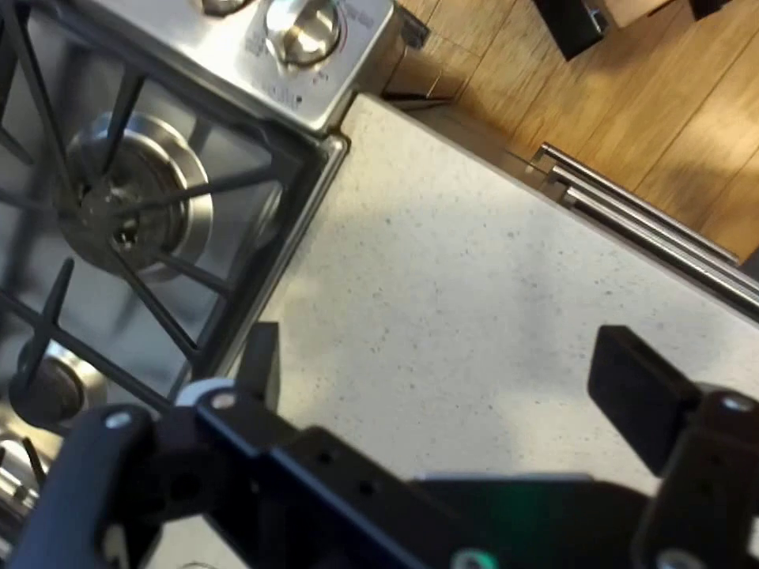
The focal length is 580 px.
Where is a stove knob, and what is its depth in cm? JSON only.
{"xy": [309, 42], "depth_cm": 39.3}
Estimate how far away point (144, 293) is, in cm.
47.7
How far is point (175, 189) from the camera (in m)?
0.47
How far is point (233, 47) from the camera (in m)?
0.41
